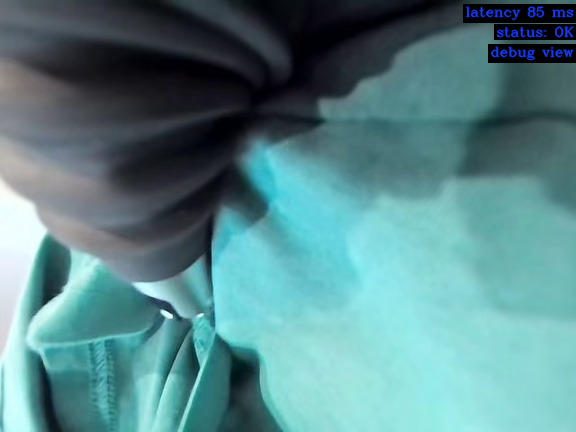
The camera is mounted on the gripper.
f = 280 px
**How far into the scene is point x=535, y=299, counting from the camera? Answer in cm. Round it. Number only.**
6

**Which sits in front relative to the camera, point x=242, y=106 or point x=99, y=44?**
point x=99, y=44

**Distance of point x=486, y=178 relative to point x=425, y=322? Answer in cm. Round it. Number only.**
4

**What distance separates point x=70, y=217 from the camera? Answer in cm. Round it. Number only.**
7

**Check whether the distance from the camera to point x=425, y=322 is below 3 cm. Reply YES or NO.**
NO.

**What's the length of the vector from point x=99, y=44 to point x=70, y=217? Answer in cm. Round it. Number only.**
5

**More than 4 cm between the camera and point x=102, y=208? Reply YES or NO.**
YES.

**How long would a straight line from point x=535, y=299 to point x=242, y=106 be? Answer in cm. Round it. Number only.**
8

